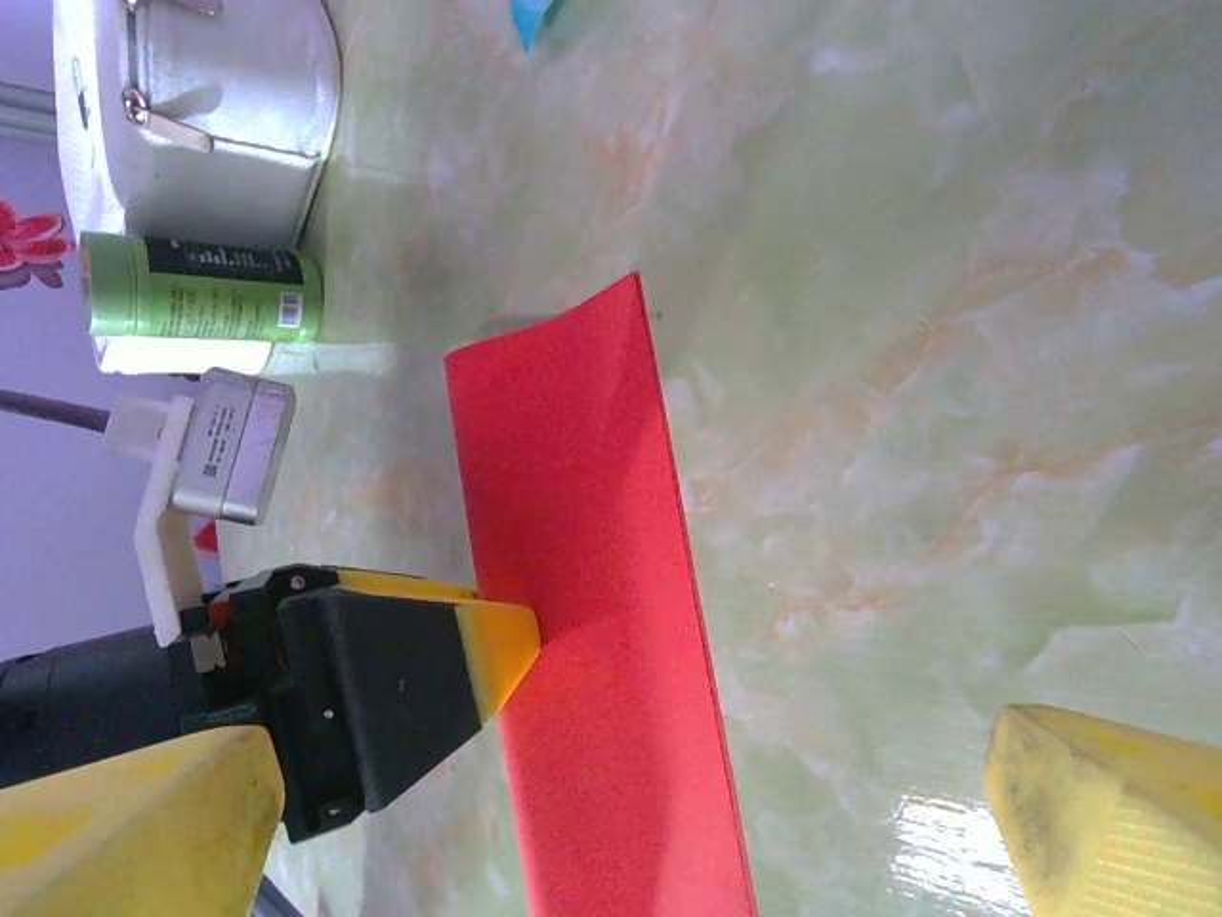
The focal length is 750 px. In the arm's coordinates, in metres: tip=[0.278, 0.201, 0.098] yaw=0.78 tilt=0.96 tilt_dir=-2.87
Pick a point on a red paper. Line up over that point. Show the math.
Red paper: pixel (621, 782)
Going straight down, the gripper lands at: (968, 630)
Gap right in the image: about -0.111 m
Gap up in the image: about -0.068 m
Image right, in the arm's axes = (cos(yaw), sin(yaw)) = (cos(0.78), sin(0.78)) = (0.711, 0.703)
Image up, in the arm's axes = (-sin(yaw), cos(yaw)) = (-0.703, 0.711)
Move = gap right * image right + gap up * image up = -0.111 * (0.711, 0.703) + (-0.068) * (-0.703, 0.711) = (-0.031, -0.126) m
Goal = tip + move = (0.278, 0.201) + (-0.031, -0.126) = (0.247, 0.075) m
Distance to move = sqrt((-0.031)^2 + (-0.126)^2) = 0.130 m
Lined up to begin with (within 0.02 m)? 0.130 >= 0.02, so no
